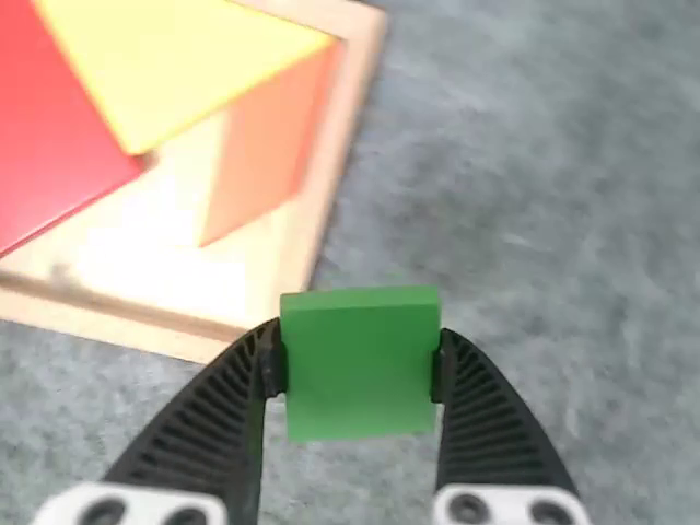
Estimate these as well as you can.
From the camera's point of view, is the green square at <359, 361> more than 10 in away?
no
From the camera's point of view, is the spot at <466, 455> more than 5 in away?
no
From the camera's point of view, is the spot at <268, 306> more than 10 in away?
no
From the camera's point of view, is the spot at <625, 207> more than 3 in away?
yes
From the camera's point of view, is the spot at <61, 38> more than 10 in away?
no
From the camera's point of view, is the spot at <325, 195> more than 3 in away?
yes
